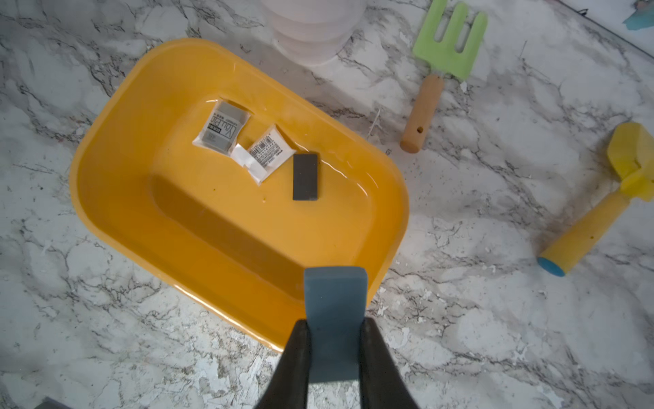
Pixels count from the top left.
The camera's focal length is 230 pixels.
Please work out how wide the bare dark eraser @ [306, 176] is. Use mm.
25
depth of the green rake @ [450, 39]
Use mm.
262
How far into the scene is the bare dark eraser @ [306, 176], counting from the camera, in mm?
235
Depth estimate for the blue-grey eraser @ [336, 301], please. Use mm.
85
